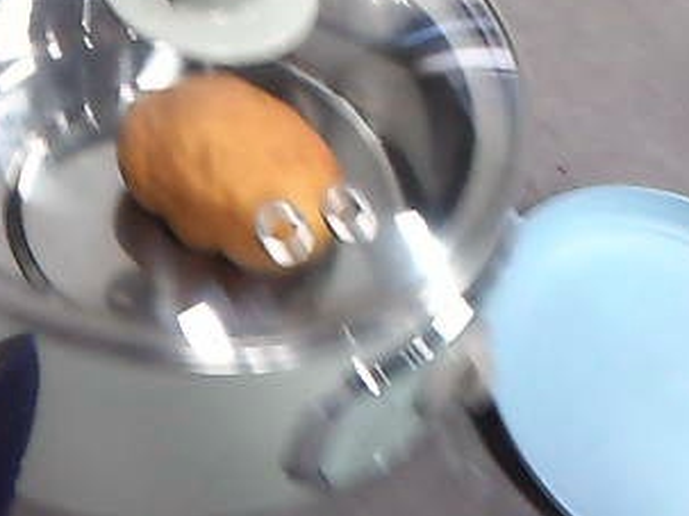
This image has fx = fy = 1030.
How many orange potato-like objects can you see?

I can see one.

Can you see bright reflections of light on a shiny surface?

Yes, bright reflections are visible.

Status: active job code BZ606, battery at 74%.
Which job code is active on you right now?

The active job code is BZ606.

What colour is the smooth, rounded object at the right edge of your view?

It is light blue.

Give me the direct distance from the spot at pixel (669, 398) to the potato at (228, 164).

9 inches

